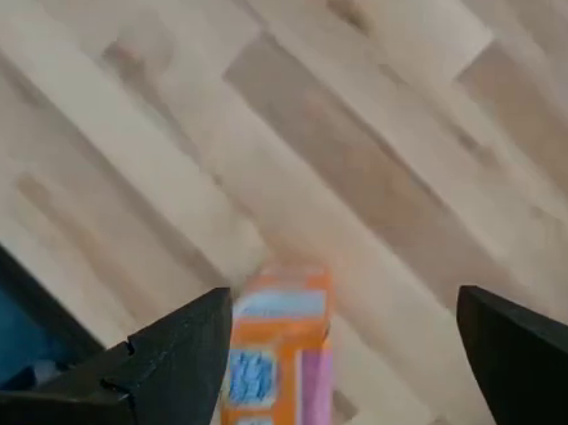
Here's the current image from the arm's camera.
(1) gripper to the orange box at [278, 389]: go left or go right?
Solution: In the photo, the orange box is found to the left of the gripper.
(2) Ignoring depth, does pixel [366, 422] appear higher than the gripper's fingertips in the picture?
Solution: No.
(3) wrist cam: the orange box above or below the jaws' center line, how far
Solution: The TCP, moving up or down in the tool frame to center on the orange box, needs to go 4.9 centimeters down.
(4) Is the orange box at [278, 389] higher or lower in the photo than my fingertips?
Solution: In the photo, the orange box at [278, 389] appears lower than the fingertips.
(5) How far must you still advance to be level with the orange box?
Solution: The remaining forward travel before the fingers are even with the orange box is 2.3 centimeters.
